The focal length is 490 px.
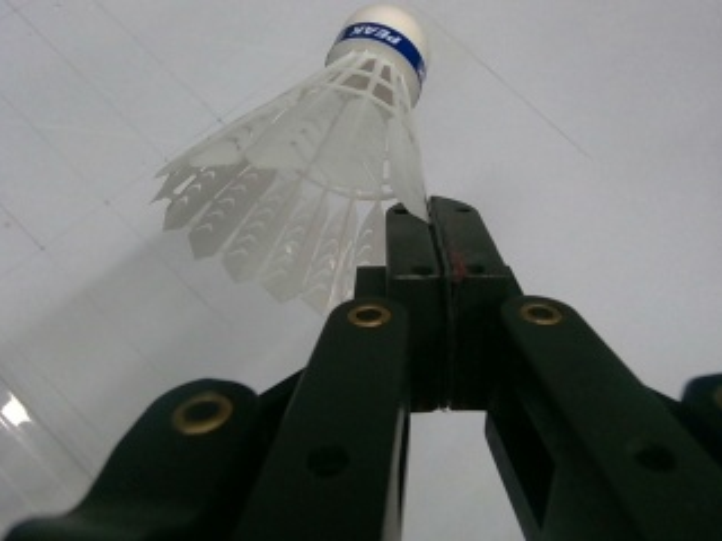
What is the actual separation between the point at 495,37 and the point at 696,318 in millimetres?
175

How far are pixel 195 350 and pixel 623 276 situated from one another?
0.628ft

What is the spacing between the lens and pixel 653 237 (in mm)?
227

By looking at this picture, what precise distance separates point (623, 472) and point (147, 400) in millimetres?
180

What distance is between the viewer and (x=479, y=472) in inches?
7.50

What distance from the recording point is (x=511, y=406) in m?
0.08

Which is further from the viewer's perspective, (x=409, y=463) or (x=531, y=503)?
(x=409, y=463)

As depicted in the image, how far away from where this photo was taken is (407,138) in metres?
0.12

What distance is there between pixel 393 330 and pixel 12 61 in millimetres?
243

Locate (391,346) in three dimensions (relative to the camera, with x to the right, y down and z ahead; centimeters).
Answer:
(0.5, 1.1, 7.2)

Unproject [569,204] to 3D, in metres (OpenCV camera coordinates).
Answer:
(0.101, -0.032, 0.229)

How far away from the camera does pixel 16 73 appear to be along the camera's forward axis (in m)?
0.23

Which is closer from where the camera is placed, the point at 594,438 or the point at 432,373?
the point at 594,438

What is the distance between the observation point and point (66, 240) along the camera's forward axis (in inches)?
8.14

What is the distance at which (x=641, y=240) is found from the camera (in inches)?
8.91

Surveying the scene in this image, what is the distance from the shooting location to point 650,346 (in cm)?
21.1

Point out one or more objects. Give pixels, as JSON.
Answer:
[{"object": "shuttlecock", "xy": [307, 145]}]

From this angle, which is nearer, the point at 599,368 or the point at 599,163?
the point at 599,368
